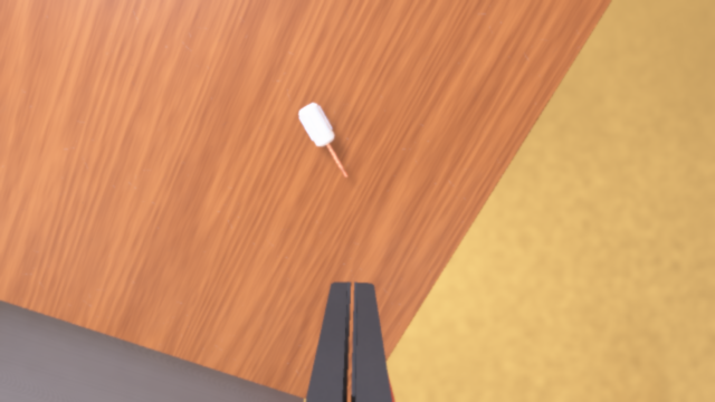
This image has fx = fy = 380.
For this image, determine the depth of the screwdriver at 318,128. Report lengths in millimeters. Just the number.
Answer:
383
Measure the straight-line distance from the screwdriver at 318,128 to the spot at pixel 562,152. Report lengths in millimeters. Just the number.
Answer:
1140
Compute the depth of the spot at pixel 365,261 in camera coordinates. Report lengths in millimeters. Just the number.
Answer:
458
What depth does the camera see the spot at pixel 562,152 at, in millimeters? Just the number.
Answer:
1266
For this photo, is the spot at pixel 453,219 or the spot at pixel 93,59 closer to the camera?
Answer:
spot at pixel 93,59
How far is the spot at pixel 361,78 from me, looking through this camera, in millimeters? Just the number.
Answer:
394
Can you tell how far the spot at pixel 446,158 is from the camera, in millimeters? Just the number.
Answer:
430
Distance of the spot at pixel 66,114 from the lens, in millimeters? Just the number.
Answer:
375
